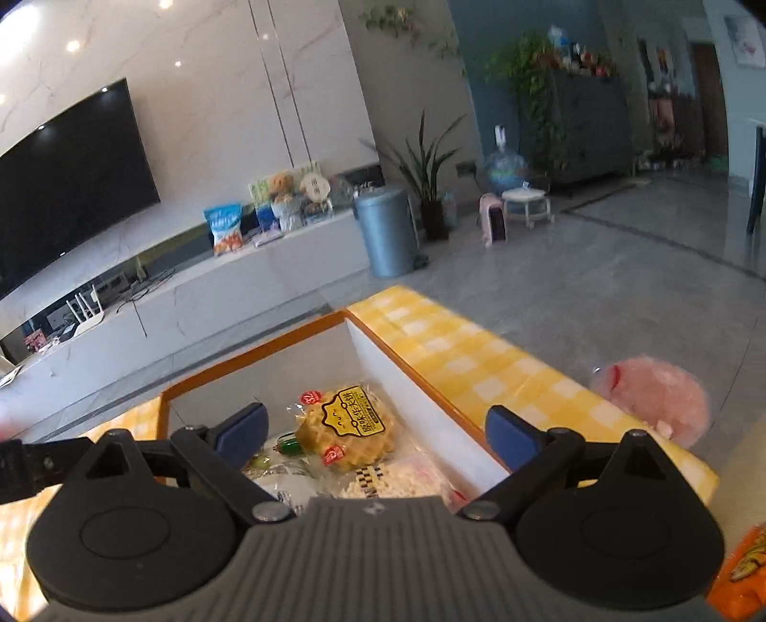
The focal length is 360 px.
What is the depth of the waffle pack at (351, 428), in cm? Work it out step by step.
True size ≈ 9.3 cm
Opposite edges: (296, 436), (395, 422)
Size in the image = √((395 - 296)² + (436 - 422)²) = 100 px
Depth = focal length × true size / size in the image = 360 × 9.3 / 100 = 33.5 cm
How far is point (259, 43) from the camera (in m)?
1.37
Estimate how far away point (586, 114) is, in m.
1.97
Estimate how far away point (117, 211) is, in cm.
132.7
